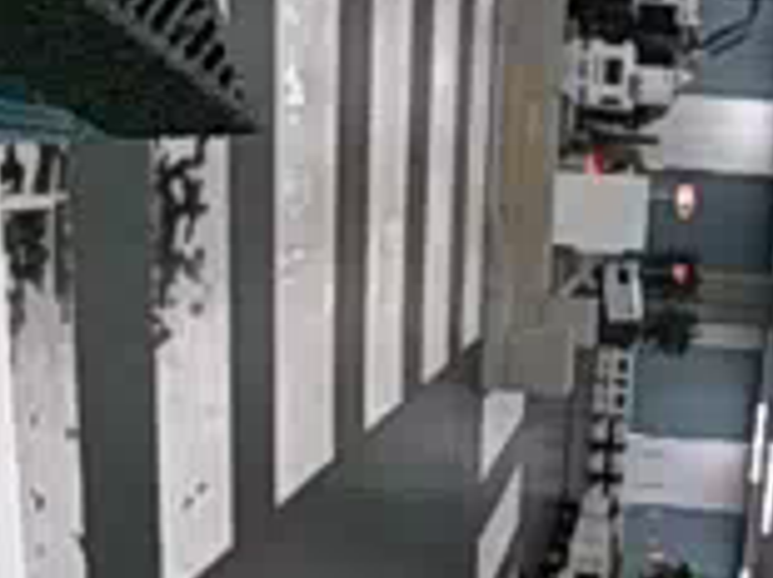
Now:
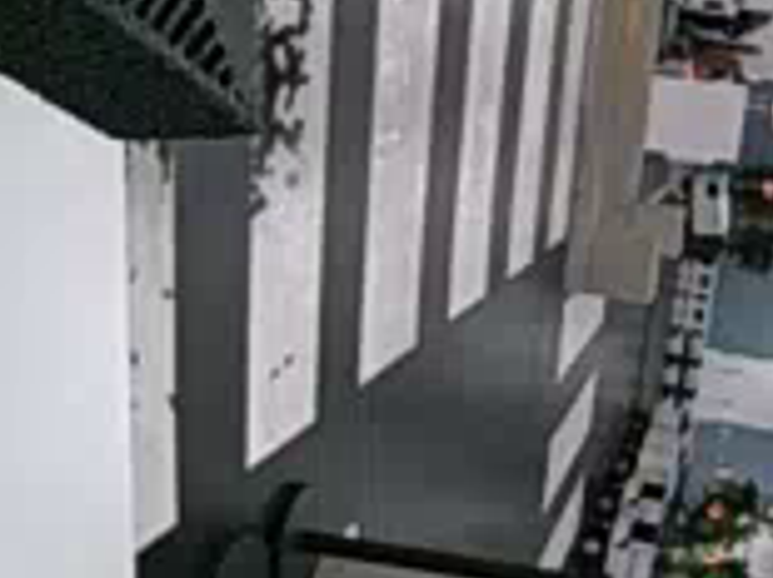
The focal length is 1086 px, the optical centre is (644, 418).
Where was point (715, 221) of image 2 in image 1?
[629, 307]
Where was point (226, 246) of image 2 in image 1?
[131, 385]
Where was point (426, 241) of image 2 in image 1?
[337, 355]
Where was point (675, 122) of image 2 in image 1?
[580, 216]
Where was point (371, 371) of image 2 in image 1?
[288, 490]
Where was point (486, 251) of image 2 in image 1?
[399, 358]
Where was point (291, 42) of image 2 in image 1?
[187, 174]
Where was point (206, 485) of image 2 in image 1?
out of view
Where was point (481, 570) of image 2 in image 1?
out of view
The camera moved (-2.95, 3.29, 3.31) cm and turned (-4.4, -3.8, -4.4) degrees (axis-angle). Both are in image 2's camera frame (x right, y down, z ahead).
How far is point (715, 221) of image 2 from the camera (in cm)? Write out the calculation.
Same point in image 1: (629, 307)
Lens distortion: small
With the camera's turn undone = (629, 307) rotated by (4.4, 3.8, 4.4) degrees = (713, 224)
Disparity in y = 224 - 221 = 3 px, too small to triangulate
Depth by eye ≈ 1380.6 cm
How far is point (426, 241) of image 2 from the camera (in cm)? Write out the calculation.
Same point in image 1: (337, 355)
Lens distortion: small
With the camera's turn undone = (337, 355) rotated by (4.4, 3.8, 4.4) degrees = (420, 252)
Disparity in y = 252 - 241 = 11 px
Pixels from centre = 252 - 418 = -166 px
Depth = (focal length * move down - pixels from centre * move ahead) / disparity = (1086 * 3.29 - (-166) * 3.31) / 11 = (3572.94 - (-549.46)) / 11 = 4122.4 / 11 = 374.8 cm
